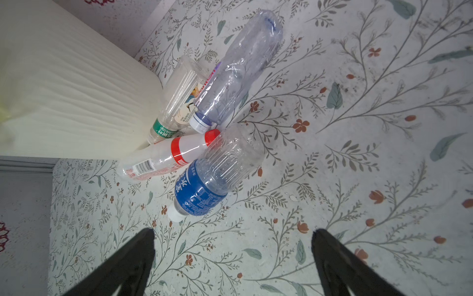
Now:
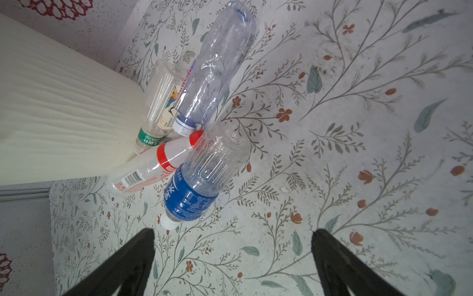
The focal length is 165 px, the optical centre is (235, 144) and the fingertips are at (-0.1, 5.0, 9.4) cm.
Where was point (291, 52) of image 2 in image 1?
[315, 66]
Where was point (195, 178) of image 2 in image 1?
[209, 175]
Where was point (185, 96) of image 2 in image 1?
[206, 94]
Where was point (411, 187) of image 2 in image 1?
[421, 212]
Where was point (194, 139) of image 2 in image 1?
[210, 137]
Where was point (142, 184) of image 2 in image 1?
[151, 174]
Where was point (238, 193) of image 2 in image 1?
[247, 195]
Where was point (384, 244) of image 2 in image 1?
[388, 264]
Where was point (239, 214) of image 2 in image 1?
[245, 216]
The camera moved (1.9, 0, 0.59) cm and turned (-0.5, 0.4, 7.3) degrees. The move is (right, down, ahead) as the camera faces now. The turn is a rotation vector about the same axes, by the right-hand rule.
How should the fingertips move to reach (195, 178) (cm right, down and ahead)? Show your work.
Match in image 1: (209, 175)
Lens distortion: small
Corrected for the turn = (209, 175) rotated by (0.5, -0.4, -7.3) degrees = (212, 177)
Disparity in x = 212 - 195 = 17 px
Pixels from centre = 212 - 235 = -23 px
Depth = (focal length * move right - pixels from centre * move ahead) / disparity = (165 * 1.9 - (-23) * 0.59) / 17 = (313.5 - (-13.57)) / 17 = 327.07 / 17 = 19.2 cm
Right of the camera ~ -4.6 cm
Down from the camera ~ 3.8 cm
Offset = (right, down, depth) - fingertips = (-4.6, 3.8, 19.2) - (-0.1, 5.0, 9.4) = (-4.5, -1.2, 9.8) cm
Between the fingers? no
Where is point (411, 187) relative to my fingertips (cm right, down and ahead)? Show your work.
Match in image 1: (421, 212)
Lens distortion: small
Corrected for the turn = (421, 212) rotated by (0.5, -0.4, -7.3) degrees = (425, 186)
Disparity in x = 425 - 411 = 14 px
Pixels from centre = 425 - 235 = 190 px
Depth = (focal length * move right - pixels from centre * move ahead) / disparity = (165 * 1.9 - 190 * 0.59) / 14 = (313.5 - 112.1) / 14 = 201.4 / 14 = 14.4 cm
Right of the camera ~ 15.4 cm
Down from the camera ~ 3.5 cm
Offset = (right, down, depth) - fingertips = (15.4, 3.5, 14.4) - (-0.1, 5.0, 9.4) = (15.5, -1.5, 5.0) cm
Between the fingers? no
